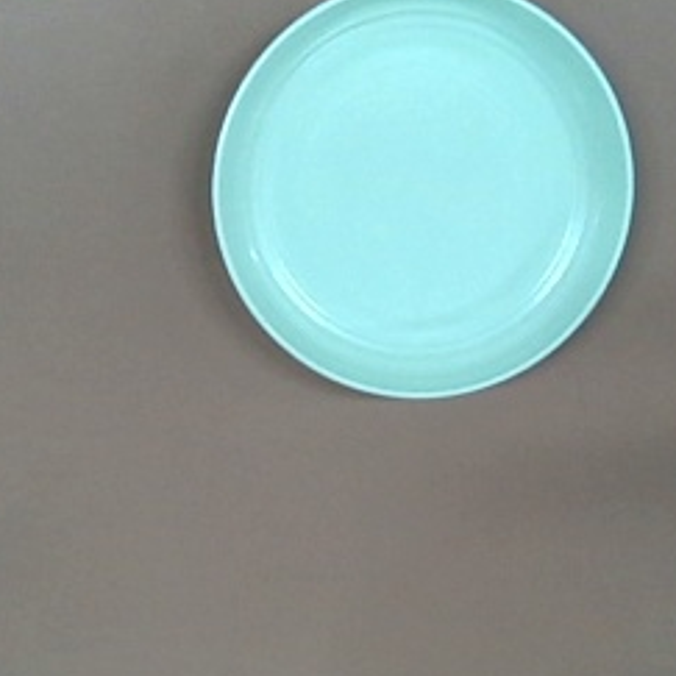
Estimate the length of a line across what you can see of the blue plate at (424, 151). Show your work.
Actual size ≈ 19.8 cm
Edge pixels: (215, 187), (632, 187)
Apparent size = 632 - 215 = 417 px
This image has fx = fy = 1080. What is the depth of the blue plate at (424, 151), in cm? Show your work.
Depth = focal length × actual size / apparent size = 1080 × 19.8 / 417 = 51.3 cm
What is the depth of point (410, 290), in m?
0.542
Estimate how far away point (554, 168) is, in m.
0.524
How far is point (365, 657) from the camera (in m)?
0.601
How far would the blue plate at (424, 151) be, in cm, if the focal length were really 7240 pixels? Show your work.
Depth = focal length × actual size / apparent size = 7240 × 19.8 / 417 = 343.8 cm
